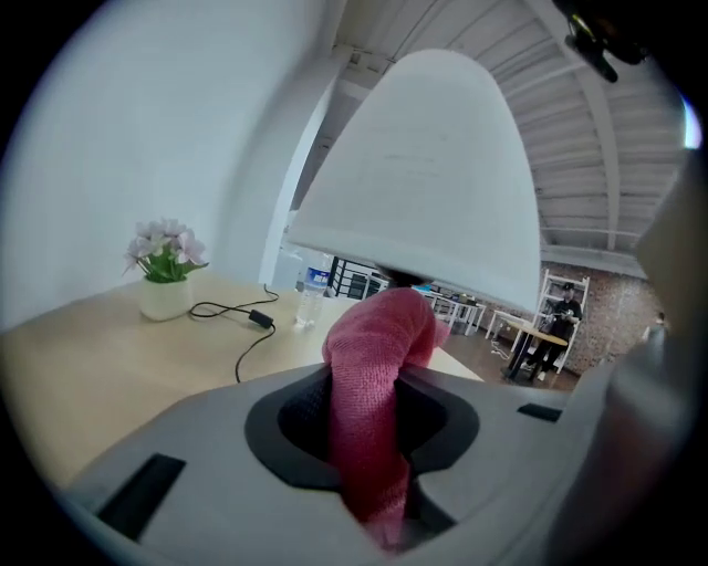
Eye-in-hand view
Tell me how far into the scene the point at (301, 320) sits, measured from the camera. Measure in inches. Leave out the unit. 17.8
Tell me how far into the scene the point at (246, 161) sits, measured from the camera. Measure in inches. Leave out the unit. 31.5
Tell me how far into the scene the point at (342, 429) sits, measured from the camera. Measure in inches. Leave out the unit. 2.9
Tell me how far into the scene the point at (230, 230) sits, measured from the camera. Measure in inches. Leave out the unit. 35.3
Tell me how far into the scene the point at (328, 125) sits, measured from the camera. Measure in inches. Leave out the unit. 89.7
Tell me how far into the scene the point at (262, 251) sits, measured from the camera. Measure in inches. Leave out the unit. 39.5
